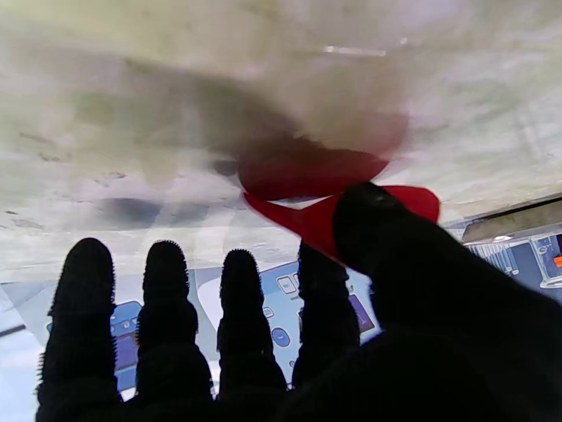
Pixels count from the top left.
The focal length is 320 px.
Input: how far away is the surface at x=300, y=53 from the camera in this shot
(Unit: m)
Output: 0.066m
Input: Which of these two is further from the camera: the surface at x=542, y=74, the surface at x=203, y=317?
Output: The surface at x=203, y=317
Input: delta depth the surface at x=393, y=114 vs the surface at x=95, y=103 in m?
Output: 0.031m
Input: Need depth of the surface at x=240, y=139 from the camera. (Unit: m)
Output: 0.096m
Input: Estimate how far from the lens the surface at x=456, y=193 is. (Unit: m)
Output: 0.214m
